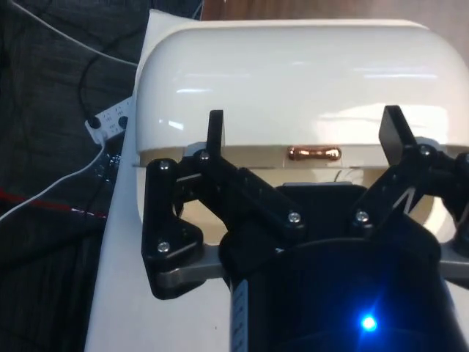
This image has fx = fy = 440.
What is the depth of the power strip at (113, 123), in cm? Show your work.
True size ≈ 8.9 cm
Edge pixels: (106, 109), (119, 134)
Size in the image = √((119 - 106)² + (134 - 109)²) = 28 px
Depth = focal length · true size / size in the image = 440 · 8.9 / 28 = 139.9 cm
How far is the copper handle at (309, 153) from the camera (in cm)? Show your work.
True size ≈ 4.4 cm
Edge pixels: (286, 153), (341, 153)
Size in the image = 341 - 286 = 55 px
Depth = focal length · true size / size in the image = 440 · 4.4 / 55 = 35.2 cm
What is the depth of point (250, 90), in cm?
38.0
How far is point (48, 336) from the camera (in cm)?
146.6
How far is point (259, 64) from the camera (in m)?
0.39
